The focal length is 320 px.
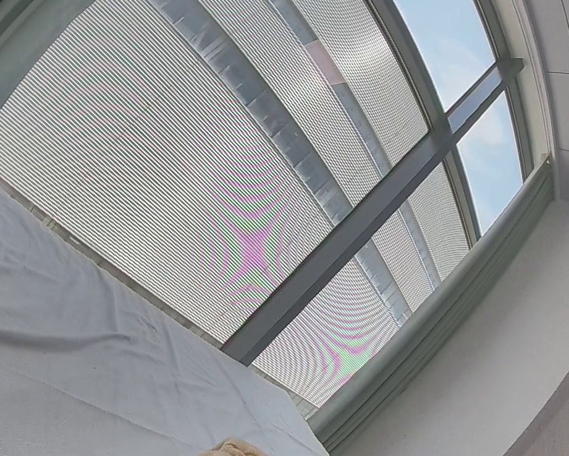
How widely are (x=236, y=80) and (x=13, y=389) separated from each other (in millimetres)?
1215

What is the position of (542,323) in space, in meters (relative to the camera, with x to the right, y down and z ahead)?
(1.707, 0.523, 1.721)

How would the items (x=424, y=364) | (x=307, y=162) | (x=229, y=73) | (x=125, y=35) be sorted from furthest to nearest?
1. (x=424, y=364)
2. (x=307, y=162)
3. (x=229, y=73)
4. (x=125, y=35)

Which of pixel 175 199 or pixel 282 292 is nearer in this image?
pixel 175 199

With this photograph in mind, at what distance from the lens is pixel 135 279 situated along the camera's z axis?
1.189 m

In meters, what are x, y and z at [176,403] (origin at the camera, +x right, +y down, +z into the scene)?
(-0.241, 0.380, 0.612)

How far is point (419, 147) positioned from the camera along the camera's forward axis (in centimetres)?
173.2

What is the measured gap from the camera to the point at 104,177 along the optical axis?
1.055 meters

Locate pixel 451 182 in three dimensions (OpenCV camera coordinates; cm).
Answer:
(100.5, -30.7, 187.7)

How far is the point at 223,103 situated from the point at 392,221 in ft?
3.338

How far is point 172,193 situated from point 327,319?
0.988m

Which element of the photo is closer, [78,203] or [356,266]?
[78,203]

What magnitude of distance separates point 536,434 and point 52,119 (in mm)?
3202

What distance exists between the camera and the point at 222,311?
143.0cm

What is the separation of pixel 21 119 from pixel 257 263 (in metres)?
1.091

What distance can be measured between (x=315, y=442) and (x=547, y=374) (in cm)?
150.9

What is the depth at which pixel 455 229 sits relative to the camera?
2.008 metres

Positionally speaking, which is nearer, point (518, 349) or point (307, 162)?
point (307, 162)

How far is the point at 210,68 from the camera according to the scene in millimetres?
1164

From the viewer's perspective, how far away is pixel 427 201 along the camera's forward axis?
179.9cm

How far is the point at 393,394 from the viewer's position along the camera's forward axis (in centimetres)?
184.3

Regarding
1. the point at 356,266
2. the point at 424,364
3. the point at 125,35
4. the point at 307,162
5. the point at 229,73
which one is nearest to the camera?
the point at 125,35

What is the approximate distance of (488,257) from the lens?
1.962 metres
